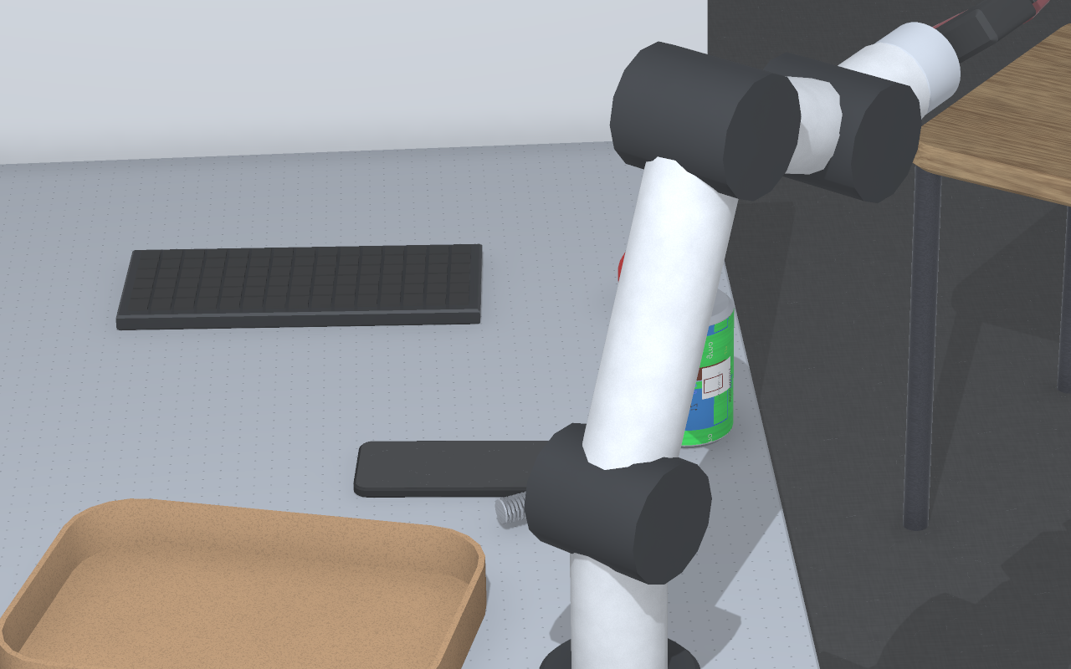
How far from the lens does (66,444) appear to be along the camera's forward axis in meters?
2.595

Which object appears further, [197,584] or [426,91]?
[426,91]

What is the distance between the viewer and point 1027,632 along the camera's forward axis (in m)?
3.469

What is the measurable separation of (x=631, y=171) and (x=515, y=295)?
0.272m

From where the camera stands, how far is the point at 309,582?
2.396 metres

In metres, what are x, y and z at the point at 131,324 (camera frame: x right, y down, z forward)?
(-0.334, -0.008, 2.765)

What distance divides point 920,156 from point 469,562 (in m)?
1.218

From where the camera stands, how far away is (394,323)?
2.765 meters

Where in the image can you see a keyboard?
(302,287)

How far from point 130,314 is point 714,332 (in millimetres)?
527

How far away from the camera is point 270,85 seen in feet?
10.034

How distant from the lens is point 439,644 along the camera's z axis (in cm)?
231.9

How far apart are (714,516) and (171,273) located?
592 millimetres

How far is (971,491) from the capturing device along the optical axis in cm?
373.6

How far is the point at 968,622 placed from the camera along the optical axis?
137.37 inches

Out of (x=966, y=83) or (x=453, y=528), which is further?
(x=966, y=83)

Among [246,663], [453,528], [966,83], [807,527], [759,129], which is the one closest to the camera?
[759,129]

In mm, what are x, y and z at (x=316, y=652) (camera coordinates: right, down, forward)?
(-151, 220, 2312)
